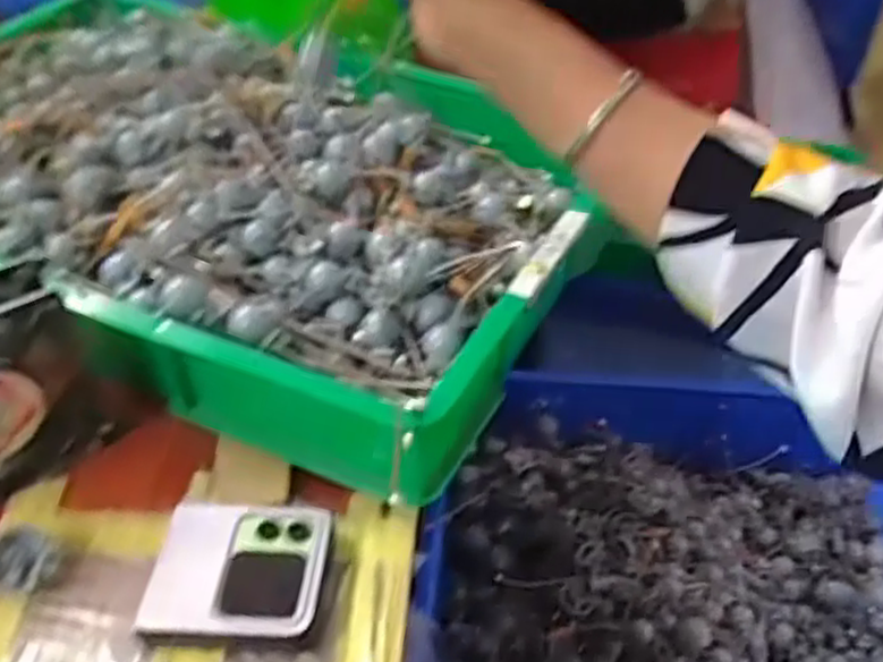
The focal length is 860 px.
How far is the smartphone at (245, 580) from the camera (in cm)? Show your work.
Edge pixels: (152, 570), (327, 570)
Physical size parallel to the image plane ≈ 9.0 cm
Apparent size = 327 - 152 = 175 px
Distance = focal length * physical size / apparent size = 860 * 9.0 / 175 = 44.2 cm
